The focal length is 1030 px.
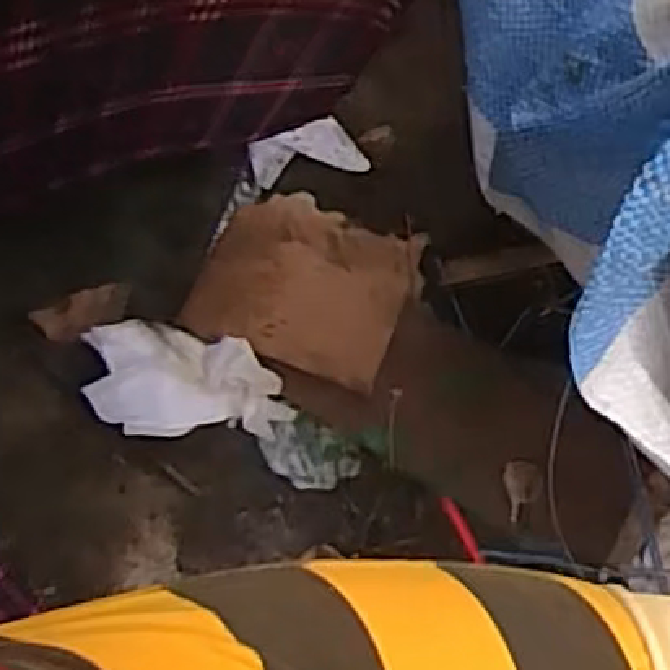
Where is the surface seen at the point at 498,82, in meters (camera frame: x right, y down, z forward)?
(0.101, -0.156, 0.626)

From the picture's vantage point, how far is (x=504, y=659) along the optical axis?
383mm

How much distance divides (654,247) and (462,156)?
1.350 feet

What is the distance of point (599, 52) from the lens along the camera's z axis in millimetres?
515

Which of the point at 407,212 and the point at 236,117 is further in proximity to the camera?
the point at 407,212

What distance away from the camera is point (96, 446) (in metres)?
0.753

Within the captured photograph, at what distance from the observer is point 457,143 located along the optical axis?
768 millimetres

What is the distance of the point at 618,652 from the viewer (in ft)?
1.305

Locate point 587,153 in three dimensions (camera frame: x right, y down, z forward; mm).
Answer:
(127, -91, 510)

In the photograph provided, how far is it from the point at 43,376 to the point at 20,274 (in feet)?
0.247

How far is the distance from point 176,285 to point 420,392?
0.639 ft

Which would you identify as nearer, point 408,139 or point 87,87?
point 87,87

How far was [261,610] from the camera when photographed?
358mm

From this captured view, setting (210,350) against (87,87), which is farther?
(210,350)

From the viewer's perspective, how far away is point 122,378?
2.301 feet

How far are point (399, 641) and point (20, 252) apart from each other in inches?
18.52

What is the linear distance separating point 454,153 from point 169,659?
0.516m

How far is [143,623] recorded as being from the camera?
1.122 feet

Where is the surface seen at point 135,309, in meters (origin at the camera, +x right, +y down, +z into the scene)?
(-0.144, -0.019, 0.754)

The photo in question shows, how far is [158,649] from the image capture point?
0.335 meters

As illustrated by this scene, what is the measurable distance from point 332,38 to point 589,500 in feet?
1.434
